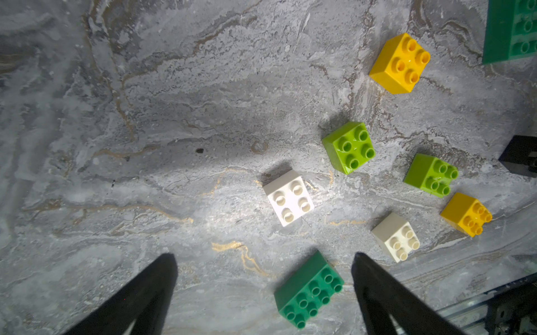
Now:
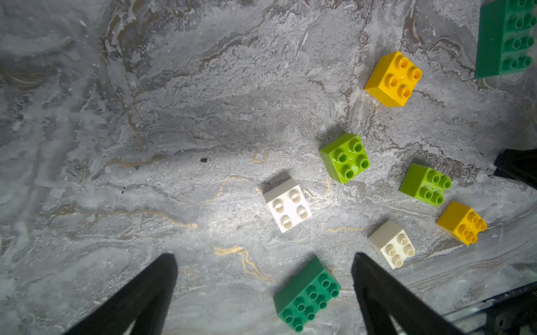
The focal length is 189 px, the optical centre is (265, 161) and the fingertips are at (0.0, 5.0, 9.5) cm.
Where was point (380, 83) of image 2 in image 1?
[386, 67]
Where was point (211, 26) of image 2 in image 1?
[206, 5]
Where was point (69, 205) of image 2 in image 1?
[55, 200]
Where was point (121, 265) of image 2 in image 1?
[113, 263]
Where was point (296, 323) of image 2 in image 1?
[298, 319]
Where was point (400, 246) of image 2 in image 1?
[405, 238]
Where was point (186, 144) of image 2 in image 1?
[180, 133]
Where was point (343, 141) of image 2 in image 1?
[348, 129]
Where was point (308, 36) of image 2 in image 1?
[311, 16]
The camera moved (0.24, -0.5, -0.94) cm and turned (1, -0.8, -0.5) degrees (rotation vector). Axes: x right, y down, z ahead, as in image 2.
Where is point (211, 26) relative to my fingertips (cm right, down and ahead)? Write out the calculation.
Same point in image 1: (206, 5)
Lens distortion: small
Corrected for the turn = (206, 5) rotated by (-1, 0.8, 0.5) degrees = (211, 11)
Shift in y = 11 - 26 = -15 px
Pixels from centre = 11 - 161 = -150 px
Depth = (focal length * move down - pixels from centre * move ahead) / shift = (189 * (-0.5) - (-150) * (-0.94)) / (-15) = (-94.5 - 141) / (-15) = -235.5 / (-15) = 15.7 cm
Right of the camera ≈ -4.5 cm
Down from the camera ≈ -10.5 cm
Offset = (right, down, depth) - fingertips = (-4.5, -10.5, 15.7) - (0.0, 5.0, 9.5) = (-4.5, -15.5, 6.2) cm
Is that point where the fingertips would close? no
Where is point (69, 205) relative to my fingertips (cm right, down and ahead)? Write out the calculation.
Same point in image 1: (55, 200)
Lens distortion: small
Corrected for the turn = (55, 200) rotated by (-1, 0.8, 0.5) degrees = (60, 201)
Shift in x = 60 - 69 = -9 px, too small to triangulate
Depth by eye ≈ 15.3 cm
Right of the camera ≈ -15.9 cm
Down from the camera ≈ 3.4 cm
Offset = (right, down, depth) - fingertips = (-15.9, 3.4, 15.3) - (0.0, 5.0, 9.5) = (-15.9, -1.6, 5.8) cm
Is that point where the fingertips would close? no
